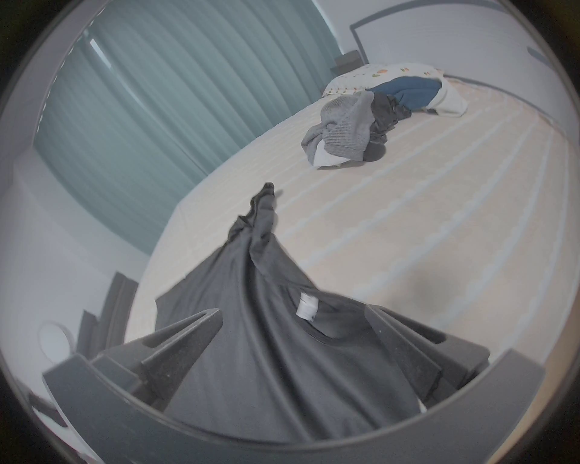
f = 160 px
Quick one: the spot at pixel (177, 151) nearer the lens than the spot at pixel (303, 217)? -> Nope
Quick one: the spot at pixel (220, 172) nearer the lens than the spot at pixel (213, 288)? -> Nope
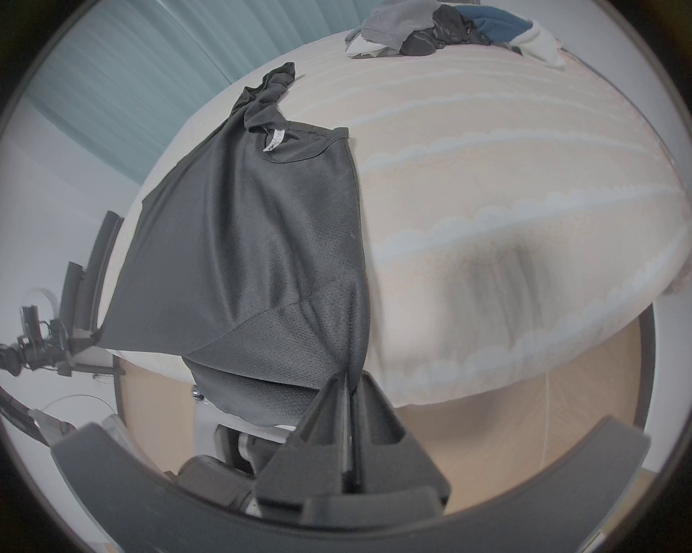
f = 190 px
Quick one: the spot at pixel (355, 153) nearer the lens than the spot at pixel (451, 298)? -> Nope
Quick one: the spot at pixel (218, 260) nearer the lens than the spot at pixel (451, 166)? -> Nope
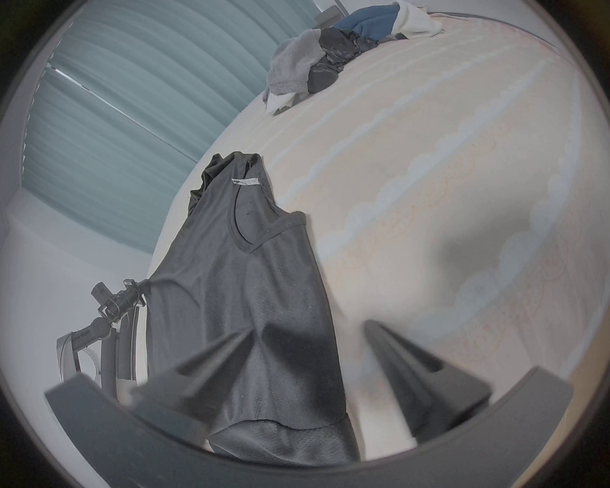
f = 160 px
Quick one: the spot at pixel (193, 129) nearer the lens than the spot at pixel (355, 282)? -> Nope
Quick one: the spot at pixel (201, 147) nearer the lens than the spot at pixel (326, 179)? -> Nope
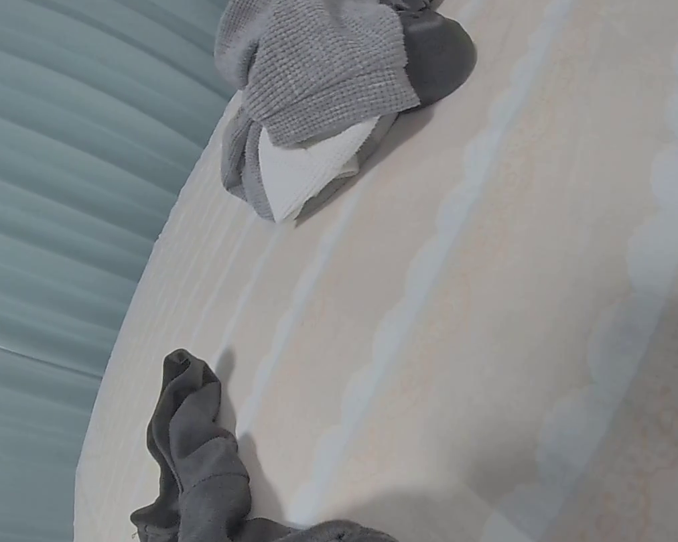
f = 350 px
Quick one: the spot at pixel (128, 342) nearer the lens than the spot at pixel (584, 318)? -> Nope
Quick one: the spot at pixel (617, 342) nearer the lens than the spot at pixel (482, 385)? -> Yep
